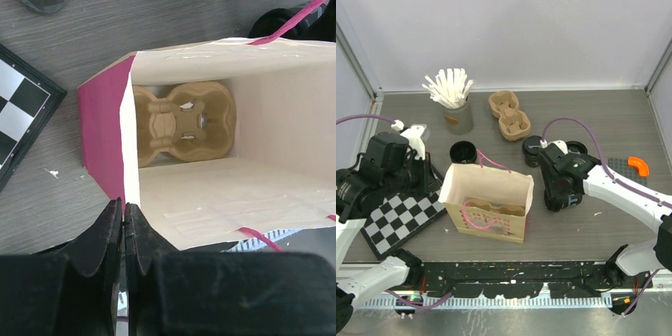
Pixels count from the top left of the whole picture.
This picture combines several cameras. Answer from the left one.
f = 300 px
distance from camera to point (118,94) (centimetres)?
16.3cm

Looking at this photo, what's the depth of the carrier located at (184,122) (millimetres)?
427mm

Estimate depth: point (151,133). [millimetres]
398mm

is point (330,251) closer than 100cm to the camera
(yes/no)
Yes

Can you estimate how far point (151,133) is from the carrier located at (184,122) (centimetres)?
5.5cm

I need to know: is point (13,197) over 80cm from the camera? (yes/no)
No

